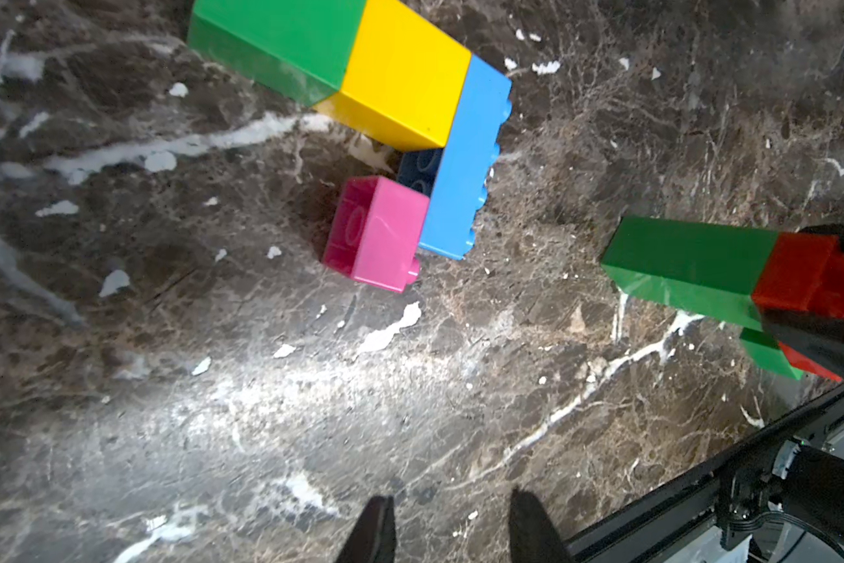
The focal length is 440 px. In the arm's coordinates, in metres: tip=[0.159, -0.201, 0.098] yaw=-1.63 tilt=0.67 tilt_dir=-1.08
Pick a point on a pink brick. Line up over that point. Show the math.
Pink brick: pixel (381, 214)
Spot straight below the gripper: (319, 378)
Gap right in the picture: about 0.013 m
Gap up in the picture: about 0.058 m
Picture right, in the arm's axes = (cos(yaw), sin(yaw)) = (cos(-1.63), sin(-1.63)) = (-0.059, -0.998)
Picture up, in the arm's axes = (-sin(yaw), cos(yaw)) = (0.998, -0.059)
Move = gap right * picture right + gap up * picture up = 0.013 * (-0.059, -0.998) + 0.058 * (0.998, -0.059) = (0.057, -0.016) m
Target = tip + move = (0.159, -0.201) + (0.057, -0.016) = (0.216, -0.217) m
Distance to move = sqrt(0.057^2 + (-0.016)^2) = 0.059 m
Lined up before the move (within 0.02 m)? 0.059 >= 0.02, so no
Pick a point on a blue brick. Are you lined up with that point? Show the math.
Blue brick: pixel (459, 187)
Spot straight below the gripper: (319, 378)
Gap right in the picture: about 0.041 m
Gap up in the picture: about 0.067 m
Picture right, in the arm's axes = (cos(yaw), sin(yaw)) = (cos(-1.63), sin(-1.63)) = (-0.059, -0.998)
Picture up, in the arm's axes = (-sin(yaw), cos(yaw)) = (0.998, -0.059)
Move = gap right * picture right + gap up * picture up = 0.041 * (-0.059, -0.998) + 0.067 * (0.998, -0.059) = (0.064, -0.045) m
Target = tip + move = (0.159, -0.201) + (0.064, -0.045) = (0.223, -0.246) m
Distance to move = sqrt(0.064^2 + (-0.045)^2) = 0.078 m
Lined up (within 0.02 m)? 0.078 >= 0.02, so no
